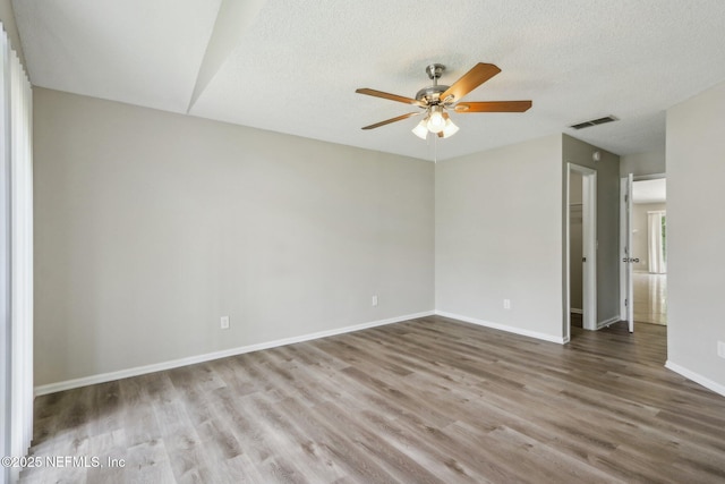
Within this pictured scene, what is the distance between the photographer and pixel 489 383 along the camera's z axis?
2934 mm

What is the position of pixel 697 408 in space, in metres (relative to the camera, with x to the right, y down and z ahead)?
(2.40, 1.19, 2.47)

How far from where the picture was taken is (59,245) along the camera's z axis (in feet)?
9.28

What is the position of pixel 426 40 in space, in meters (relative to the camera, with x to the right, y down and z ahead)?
(0.39, -1.23, 2.11)

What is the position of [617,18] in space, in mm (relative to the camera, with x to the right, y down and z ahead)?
(1401, -1224, 1890)

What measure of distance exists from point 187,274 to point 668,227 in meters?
4.63

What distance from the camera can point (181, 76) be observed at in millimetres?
2697

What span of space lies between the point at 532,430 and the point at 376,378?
130 cm

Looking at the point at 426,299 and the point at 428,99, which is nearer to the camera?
the point at 428,99

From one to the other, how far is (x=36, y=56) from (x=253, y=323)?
2796 mm

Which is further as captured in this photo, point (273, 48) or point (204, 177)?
point (204, 177)

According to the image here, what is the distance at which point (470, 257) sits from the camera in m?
5.03

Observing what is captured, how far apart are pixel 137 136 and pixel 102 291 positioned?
1425 mm

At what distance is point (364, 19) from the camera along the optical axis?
1.92 m

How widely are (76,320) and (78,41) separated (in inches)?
84.0

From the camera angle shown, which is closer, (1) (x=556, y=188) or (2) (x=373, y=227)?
(1) (x=556, y=188)

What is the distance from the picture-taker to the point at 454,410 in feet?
8.13

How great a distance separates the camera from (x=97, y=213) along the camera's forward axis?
299 cm

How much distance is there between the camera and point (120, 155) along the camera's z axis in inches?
121

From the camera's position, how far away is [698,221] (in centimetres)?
292

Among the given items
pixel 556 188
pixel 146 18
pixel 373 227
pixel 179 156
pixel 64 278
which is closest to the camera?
pixel 146 18

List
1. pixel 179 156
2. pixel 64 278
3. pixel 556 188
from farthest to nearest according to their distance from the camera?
pixel 556 188 → pixel 179 156 → pixel 64 278

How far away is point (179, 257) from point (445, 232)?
3.70 m
